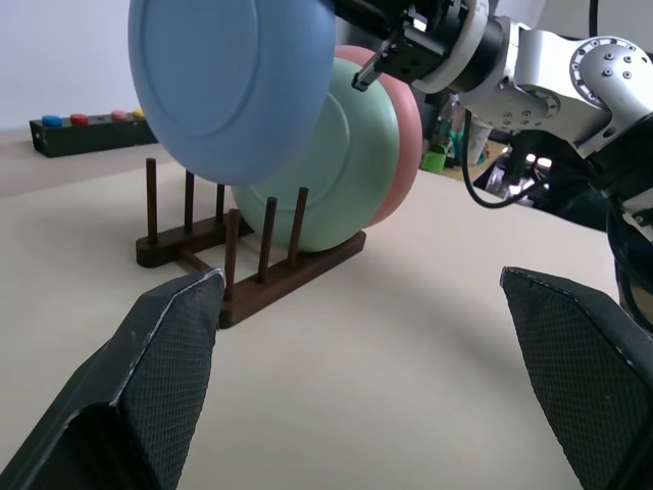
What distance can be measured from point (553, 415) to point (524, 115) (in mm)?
254

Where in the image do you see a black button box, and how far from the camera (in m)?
[92, 131], 0.521 m

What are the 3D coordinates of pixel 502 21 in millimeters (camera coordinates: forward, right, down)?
(259, 115, -148)

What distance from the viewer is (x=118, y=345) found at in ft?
0.210

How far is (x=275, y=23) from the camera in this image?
0.220 metres

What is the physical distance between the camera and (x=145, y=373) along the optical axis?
63 mm

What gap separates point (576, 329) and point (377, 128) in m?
0.274

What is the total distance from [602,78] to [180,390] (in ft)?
1.002

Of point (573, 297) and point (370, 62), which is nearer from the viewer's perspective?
point (573, 297)

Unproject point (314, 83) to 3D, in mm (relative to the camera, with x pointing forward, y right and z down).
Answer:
(241, -8, -99)

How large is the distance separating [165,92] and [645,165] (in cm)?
32.4

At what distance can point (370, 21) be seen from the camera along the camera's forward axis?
241mm

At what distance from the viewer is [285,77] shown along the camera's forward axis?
0.230 metres

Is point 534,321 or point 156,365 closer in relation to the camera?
point 156,365

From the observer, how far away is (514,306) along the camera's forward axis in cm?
9.6

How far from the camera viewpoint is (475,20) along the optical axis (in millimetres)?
234

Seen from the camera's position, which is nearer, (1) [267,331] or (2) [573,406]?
(2) [573,406]

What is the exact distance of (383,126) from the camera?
1.063 feet
